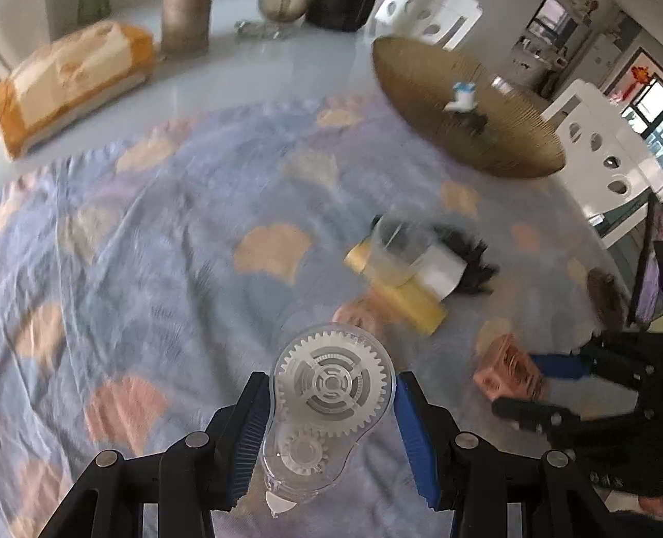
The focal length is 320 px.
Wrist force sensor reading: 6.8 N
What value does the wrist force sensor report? 6.8 N
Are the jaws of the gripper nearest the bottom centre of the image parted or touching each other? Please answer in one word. Parted
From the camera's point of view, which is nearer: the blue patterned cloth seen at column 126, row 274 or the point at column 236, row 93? blue patterned cloth seen at column 126, row 274
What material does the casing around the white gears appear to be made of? The casing appears to be made of clear plastic.
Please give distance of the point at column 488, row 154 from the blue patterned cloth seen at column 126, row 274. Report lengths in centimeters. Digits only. 30.1
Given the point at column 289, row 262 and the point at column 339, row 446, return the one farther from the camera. point at column 289, row 262
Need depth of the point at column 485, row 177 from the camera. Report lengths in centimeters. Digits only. 32.6
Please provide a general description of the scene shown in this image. A table covered with a patterned cloth holds several small objects, including a transparent case with white gears positioned between the jaws of a black and blue gripper. A second dark gripper is beside a small orange block on the right, and a large shallow vessel sits farther back. White chairs and part of a room are visible in the background.
